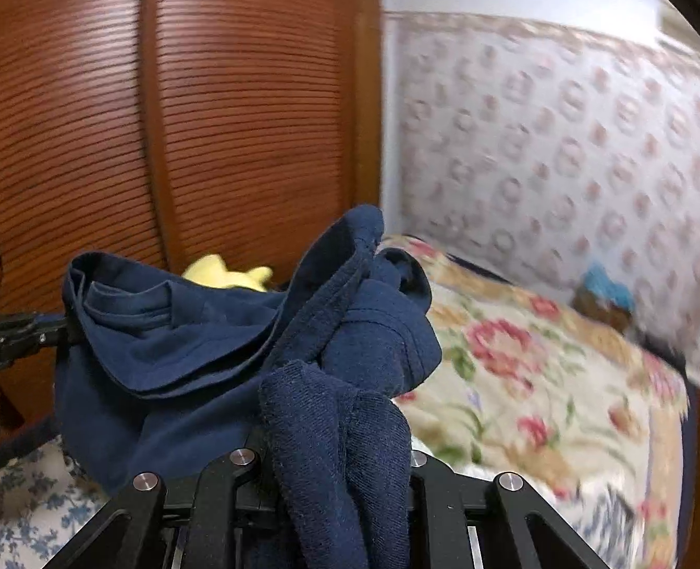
**Find the slatted wooden wardrobe and give the pixel.**
(178, 123)

**Where in the image do you see a floral bed, and how far from the camera (in millimetres)?**
(517, 384), 732 millimetres

